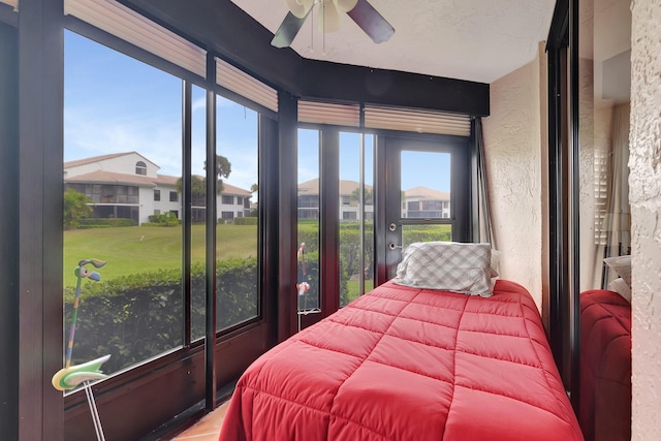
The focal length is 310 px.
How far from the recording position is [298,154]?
110 inches

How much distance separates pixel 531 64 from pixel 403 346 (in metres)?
2.60

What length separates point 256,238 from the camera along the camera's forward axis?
2516mm

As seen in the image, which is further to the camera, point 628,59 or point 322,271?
point 322,271

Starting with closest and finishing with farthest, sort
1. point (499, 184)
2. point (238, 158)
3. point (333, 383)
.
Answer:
1. point (333, 383)
2. point (238, 158)
3. point (499, 184)

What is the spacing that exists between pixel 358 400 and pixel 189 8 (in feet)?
6.80

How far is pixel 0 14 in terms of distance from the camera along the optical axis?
1.14 metres

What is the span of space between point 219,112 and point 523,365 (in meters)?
2.23

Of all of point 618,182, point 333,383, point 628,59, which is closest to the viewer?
point 628,59

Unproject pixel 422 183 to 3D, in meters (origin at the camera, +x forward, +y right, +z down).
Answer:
(3.12, 0.93, -0.37)

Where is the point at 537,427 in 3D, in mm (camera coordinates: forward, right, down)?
(826, 551, 550)

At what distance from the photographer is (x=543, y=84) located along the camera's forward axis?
222 centimetres

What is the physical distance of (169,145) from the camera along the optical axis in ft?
6.18

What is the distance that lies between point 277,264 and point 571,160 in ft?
6.60

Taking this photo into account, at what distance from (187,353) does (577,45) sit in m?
2.57

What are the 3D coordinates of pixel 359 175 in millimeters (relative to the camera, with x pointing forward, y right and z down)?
(3008, 286, -441)

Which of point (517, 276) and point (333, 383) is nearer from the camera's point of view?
point (333, 383)

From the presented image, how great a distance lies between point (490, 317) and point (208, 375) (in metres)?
1.69

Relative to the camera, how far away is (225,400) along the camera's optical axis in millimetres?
2043

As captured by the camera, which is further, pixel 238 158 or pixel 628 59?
pixel 238 158

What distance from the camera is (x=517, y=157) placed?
2643 mm

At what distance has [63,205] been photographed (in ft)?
4.30

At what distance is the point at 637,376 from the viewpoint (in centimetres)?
53
